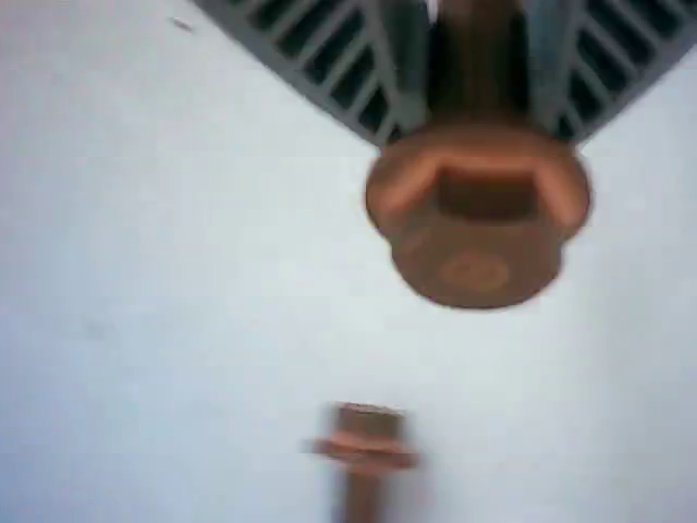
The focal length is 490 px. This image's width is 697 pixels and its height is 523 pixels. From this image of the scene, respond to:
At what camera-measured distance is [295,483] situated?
23.6 centimetres

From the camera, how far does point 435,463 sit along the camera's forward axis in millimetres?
245

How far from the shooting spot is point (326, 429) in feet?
0.762

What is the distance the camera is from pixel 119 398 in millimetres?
215

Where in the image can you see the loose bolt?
[366,448]

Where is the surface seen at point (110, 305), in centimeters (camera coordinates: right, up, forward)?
(-9.4, -2.1, 20.6)

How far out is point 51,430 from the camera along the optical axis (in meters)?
0.213

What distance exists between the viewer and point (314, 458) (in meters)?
0.234

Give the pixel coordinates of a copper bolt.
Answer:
(479,214)

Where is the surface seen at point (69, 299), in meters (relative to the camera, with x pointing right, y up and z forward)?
(-0.109, -0.018, 0.203)

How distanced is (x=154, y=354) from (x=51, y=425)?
53 millimetres

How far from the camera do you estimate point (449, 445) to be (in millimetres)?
245

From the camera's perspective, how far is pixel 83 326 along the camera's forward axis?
206mm

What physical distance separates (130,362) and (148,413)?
0.082 ft
